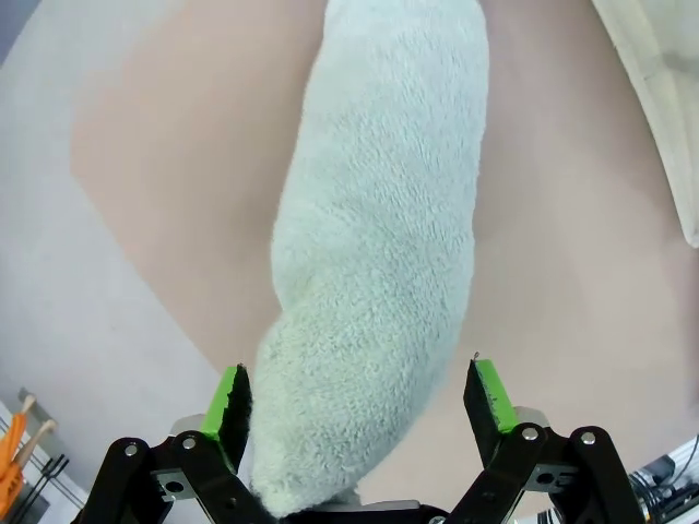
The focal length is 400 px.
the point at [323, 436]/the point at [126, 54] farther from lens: point at [126, 54]
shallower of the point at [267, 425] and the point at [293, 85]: point at [267, 425]
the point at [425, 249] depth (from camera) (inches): 5.3
